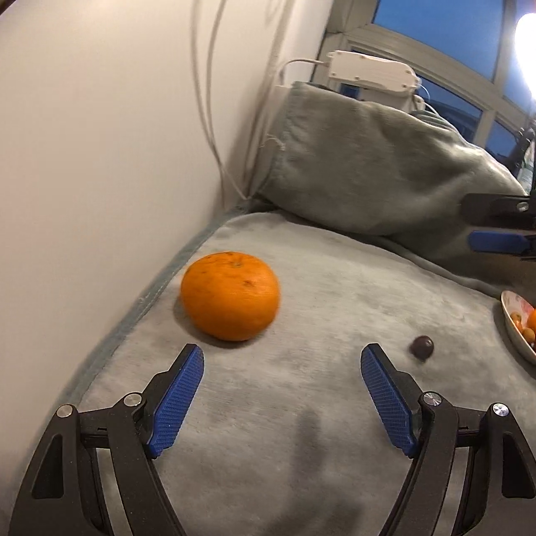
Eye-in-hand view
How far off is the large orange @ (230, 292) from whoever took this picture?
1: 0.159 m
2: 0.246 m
1
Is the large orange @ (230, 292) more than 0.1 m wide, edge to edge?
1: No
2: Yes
1
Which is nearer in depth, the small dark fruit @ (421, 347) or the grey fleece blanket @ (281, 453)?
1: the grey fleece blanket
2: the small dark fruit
1
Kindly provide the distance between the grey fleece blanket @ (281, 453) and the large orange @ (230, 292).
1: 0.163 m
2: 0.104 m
2
